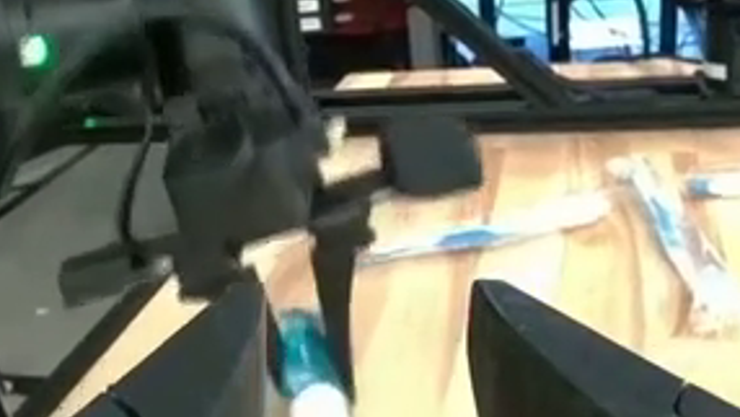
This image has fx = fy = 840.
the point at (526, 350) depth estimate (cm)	8.7
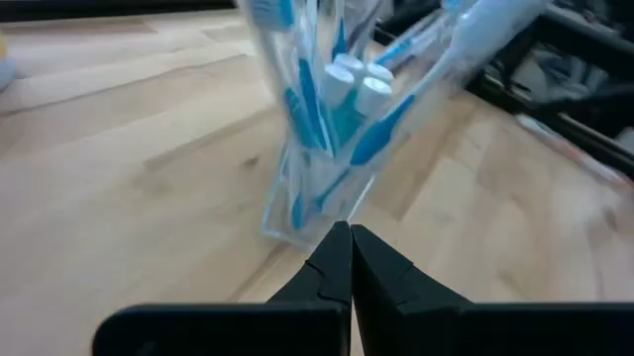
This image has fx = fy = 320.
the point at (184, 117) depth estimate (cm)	28.9
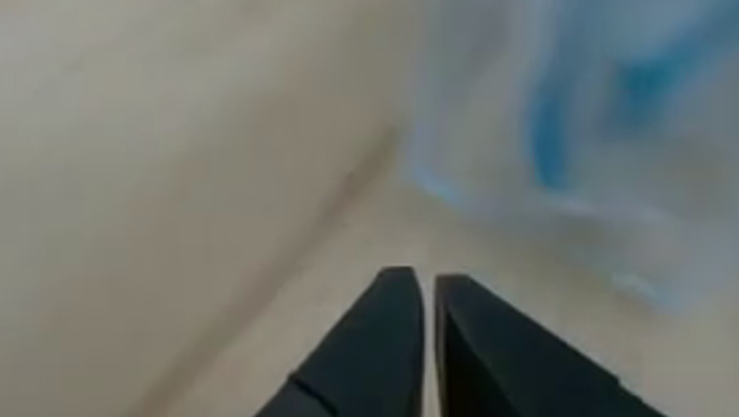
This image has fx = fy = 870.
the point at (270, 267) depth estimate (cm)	14.9
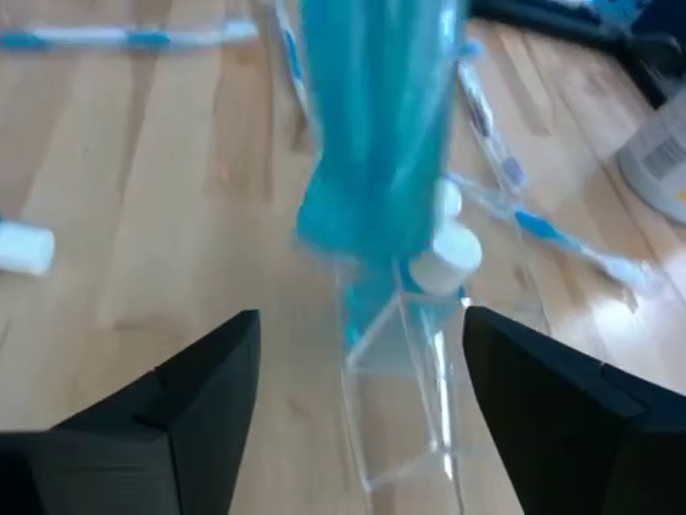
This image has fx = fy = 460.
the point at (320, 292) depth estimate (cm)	26.6
